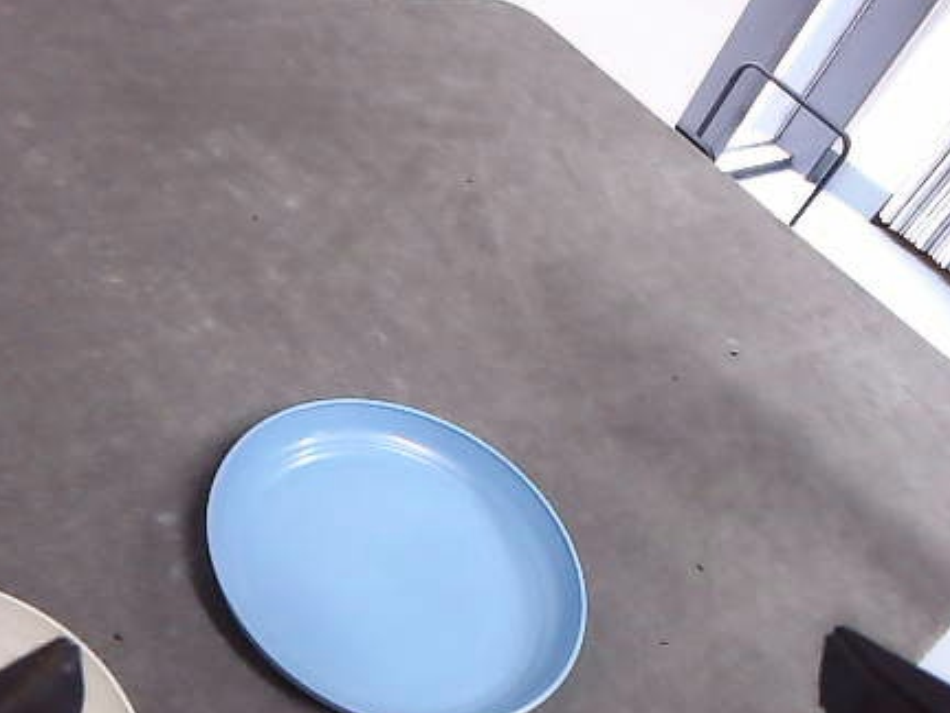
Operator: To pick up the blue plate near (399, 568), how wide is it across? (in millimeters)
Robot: 194 mm.
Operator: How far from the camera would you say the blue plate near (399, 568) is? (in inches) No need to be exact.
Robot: 20 in.
